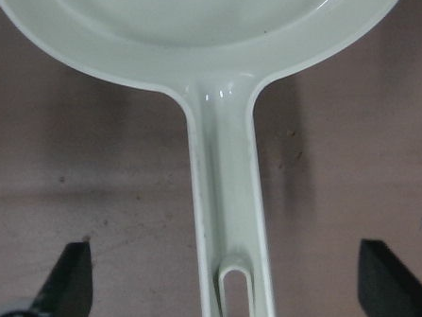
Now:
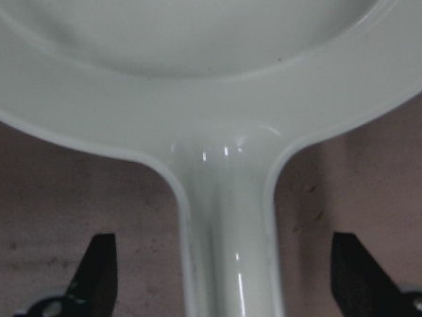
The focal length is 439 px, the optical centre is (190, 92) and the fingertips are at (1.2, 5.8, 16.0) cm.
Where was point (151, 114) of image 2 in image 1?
[168, 69]
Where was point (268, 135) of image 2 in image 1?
[249, 78]
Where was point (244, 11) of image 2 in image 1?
out of view
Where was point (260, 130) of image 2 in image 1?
[243, 76]
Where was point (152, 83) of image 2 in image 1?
[170, 51]
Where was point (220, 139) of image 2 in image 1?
[217, 85]
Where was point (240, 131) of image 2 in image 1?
[230, 78]
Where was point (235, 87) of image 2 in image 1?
[231, 52]
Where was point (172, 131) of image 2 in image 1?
[184, 77]
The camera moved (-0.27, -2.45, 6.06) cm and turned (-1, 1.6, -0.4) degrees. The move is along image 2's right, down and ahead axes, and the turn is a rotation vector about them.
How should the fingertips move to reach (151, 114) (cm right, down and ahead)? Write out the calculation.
In image 1: (168, 69)
Lens distortion: small
Without the rotation = (168, 69) rotated by (1, -1.6, 0.4) degrees = (156, 61)
Shift in y = 61 − 114 = -53 px
Pixels from centre = 61 − 92 = -31 px
Depth = (focal length × move down − pixels from centre × move ahead) / shift = (439 × (-2.45) − (-31) × 6.06) / (-53) = (-1075.55 − (-187.86)) / (-53) = -887.69 / (-53) = 16.7 cm
Right of the camera = (x − centre x) × depth / focal length = (151 − 190) × 16.7 / 439 = -1.5 cm
Down from the camera = (y − centre y) × depth / focal length = (114 − 92) × 16.7 / 439 = 0.8 cm
From the fingertips = (right, down, depth) − fingertips = (-1.5, 0.8, 16.7) − (1.2, 5.8, 16.0) = (-2.7, -5.0, 0.7) cm
Would closing now pinch that exact spot? no
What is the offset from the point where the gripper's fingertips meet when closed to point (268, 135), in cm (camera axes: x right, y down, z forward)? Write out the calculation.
In image 1: (249, 78)
Lens distortion: small
Without the rotation = (249, 78) rotated by (1, -1.6, 0.4) degrees = (237, 71)
Shift in y = 71 − 135 = -64 px
Pixels from centre = 71 − 92 = -21 px
Depth = (focal length × move down − pixels from centre × move ahead) / shift = (439 × (-2.45) − (-21) × 6.06) / (-64) = (-1075.55 − (-127.26)) / (-64) = -948.29 / (-64) = 14.8 cm
Right of the camera = (x − centre x) × depth / focal length = (268 − 190) × 14.8 / 439 = 2.6 cm
Down from the camera = (y − centre y) × depth / focal length = (135 − 92) × 14.8 / 439 = 1.4 cm
From the fingertips = (right, down, depth) − fingertips = (2.6, 1.4, 14.8) − (1.2, 5.8, 16.0) = (1.4, -4.4, -1.2) cm
Would closing now pinch that exact spot? no
